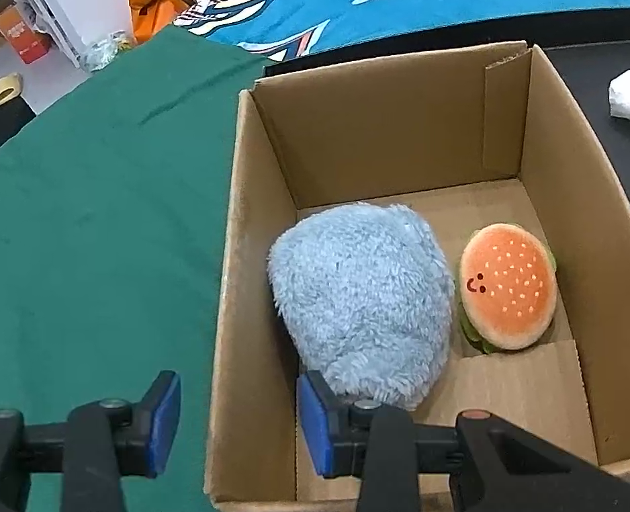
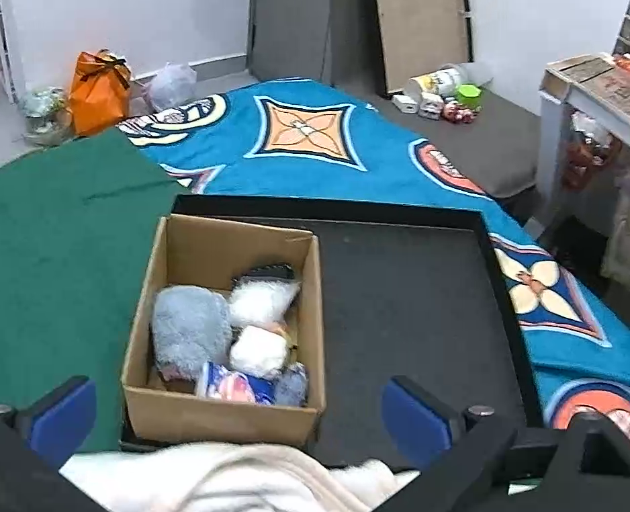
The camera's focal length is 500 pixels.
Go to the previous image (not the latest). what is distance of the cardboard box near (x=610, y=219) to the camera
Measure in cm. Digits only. 16.2
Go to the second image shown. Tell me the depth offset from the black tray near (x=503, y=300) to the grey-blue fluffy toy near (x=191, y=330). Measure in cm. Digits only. -16.2
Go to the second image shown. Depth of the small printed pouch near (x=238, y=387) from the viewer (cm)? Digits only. 38.8
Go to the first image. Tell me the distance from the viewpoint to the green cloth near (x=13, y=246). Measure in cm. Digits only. 37.3
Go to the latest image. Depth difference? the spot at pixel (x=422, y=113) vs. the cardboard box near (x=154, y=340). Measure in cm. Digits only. 55.1
